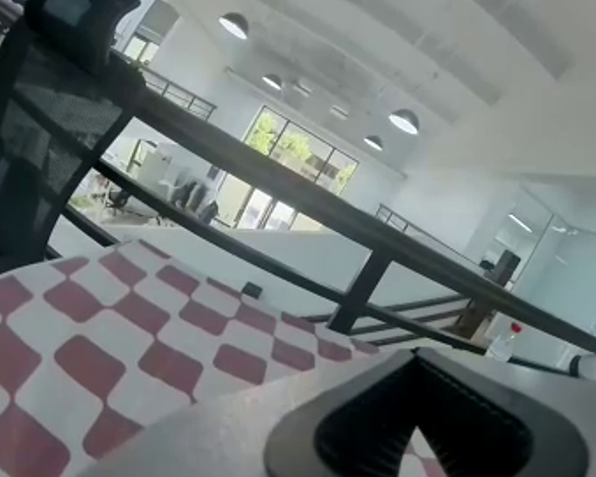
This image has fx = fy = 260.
Tell me whether pixel x=549, y=150 is closer to the camera than pixel x=500, y=405. Return a boolean.
false
Say how far pixel x=278, y=115 is from pixel x=292, y=257.
4.87 m
What is the distance between pixel x=431, y=27 and pixel x=516, y=164, measured point to point?
2.22 m
pixel x=568, y=162 vs pixel x=516, y=164, which is further away
pixel x=516, y=164
